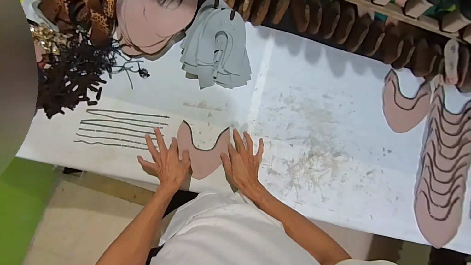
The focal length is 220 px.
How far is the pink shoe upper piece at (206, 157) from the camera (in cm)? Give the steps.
Edges: (229, 127), (191, 176)
Physical span: about 19.0 cm
Span in the image = sqrt((229 - 191)^2 + (176 - 127)^2) = 62 px
Depth = focal length * physical span / span in the image = 220 * 19.0 / 62 = 67.4 cm
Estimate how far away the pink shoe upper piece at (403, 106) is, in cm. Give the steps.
Edges: (394, 70), (394, 132)
Physical span: about 21.2 cm
Span in the image = 132 - 70 = 62 px
Depth = focal length * physical span / span in the image = 220 * 21.2 / 62 = 75.2 cm
